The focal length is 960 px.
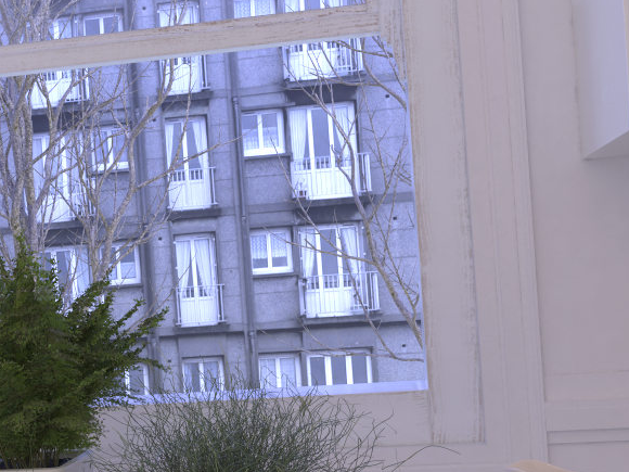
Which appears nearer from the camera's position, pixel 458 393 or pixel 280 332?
pixel 458 393

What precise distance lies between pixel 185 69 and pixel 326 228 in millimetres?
1183

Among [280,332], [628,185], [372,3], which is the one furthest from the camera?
[280,332]

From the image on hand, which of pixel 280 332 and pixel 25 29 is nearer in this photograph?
pixel 25 29

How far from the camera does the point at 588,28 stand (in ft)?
5.83

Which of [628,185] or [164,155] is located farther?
[164,155]

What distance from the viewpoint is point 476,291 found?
6.26 feet

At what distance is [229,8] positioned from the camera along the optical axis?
2.12 metres

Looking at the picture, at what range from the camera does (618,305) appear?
1.88m

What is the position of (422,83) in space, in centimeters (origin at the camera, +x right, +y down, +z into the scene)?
(21, -30, 197)

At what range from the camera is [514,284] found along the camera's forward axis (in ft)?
6.21

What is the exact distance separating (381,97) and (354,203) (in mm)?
587

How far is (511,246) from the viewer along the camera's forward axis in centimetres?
190

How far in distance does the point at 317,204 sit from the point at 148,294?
1072mm

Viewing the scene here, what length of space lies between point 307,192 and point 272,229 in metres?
0.28

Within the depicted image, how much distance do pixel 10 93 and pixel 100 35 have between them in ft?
5.75

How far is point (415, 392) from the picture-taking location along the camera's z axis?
1941 millimetres

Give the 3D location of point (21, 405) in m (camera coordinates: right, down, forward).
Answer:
(-0.43, 0.25, 1.38)

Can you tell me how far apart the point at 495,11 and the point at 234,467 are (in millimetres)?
1085

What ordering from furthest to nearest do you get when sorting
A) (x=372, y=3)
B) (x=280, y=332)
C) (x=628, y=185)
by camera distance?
(x=280, y=332) > (x=372, y=3) > (x=628, y=185)

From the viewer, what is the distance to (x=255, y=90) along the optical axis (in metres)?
5.35

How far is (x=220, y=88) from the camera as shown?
536cm

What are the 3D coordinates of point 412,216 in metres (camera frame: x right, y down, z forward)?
(0.52, -0.10, 5.25)
